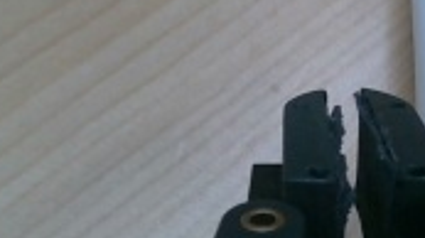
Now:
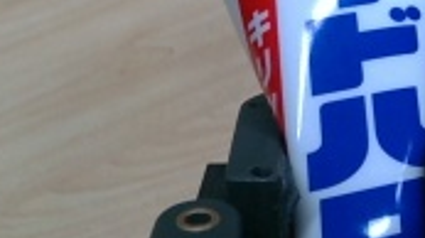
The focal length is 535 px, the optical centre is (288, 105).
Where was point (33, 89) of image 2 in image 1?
out of view
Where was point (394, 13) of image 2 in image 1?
moved
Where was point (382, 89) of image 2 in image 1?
moved
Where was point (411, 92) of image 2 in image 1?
moved
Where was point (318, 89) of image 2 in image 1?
moved
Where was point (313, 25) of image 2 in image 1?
moved
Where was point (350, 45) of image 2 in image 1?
moved
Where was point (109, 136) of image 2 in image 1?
out of view
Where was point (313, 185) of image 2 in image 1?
moved
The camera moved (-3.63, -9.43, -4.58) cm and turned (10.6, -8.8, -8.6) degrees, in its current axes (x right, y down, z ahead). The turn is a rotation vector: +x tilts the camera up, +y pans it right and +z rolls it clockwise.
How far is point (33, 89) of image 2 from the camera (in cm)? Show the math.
Same point in image 1: out of view, so can't triangulate
Depth ≈ 28.8 cm
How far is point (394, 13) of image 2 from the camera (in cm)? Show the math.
Same point in image 1: it moved, so can't triangulate
Depth ≈ 8.5 cm
